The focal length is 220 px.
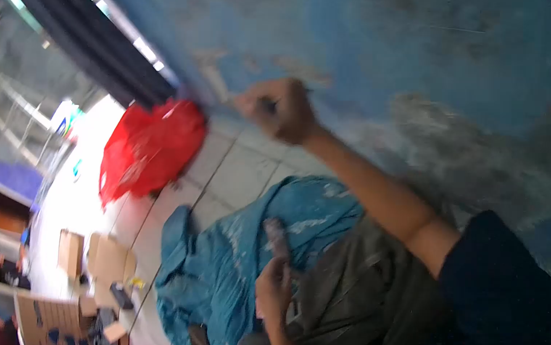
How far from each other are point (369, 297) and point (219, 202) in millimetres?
522

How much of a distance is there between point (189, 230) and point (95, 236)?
26.68 inches

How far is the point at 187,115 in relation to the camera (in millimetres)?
799

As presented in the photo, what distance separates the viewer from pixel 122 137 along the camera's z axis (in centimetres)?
83.3

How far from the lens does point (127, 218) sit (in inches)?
32.26

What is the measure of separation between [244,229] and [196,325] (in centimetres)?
34.2

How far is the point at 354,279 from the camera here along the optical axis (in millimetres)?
346

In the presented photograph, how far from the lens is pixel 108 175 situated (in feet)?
2.764

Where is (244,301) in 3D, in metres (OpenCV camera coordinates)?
(-0.083, 0.334, 0.511)

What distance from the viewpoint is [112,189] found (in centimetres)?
81.3

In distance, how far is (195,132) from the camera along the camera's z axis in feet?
2.620

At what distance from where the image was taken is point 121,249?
0.768 metres

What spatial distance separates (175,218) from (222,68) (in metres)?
0.512

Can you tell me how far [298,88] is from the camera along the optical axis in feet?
0.798

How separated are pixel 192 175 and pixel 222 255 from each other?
336 millimetres

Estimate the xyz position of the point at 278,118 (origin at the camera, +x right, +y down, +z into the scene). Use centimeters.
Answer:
(0.3, -5.5, 22.8)

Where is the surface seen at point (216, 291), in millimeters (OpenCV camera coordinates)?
(-168, 332, 549)
